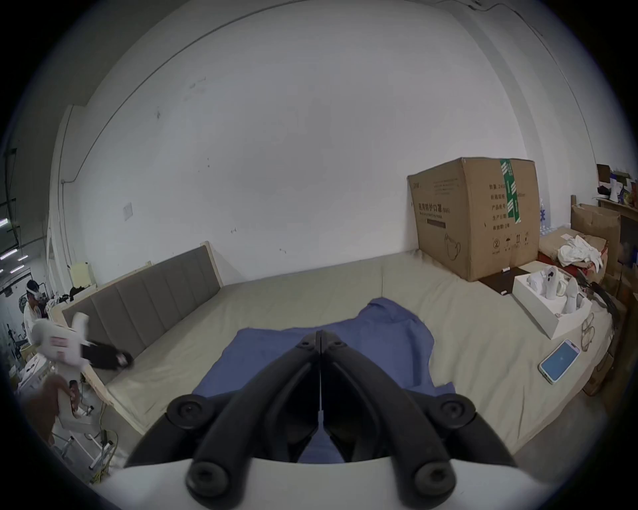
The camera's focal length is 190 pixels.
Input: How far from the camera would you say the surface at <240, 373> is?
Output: 17.4 inches
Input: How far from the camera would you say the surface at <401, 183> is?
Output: 43.1 inches
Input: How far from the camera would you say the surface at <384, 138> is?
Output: 40.3 inches
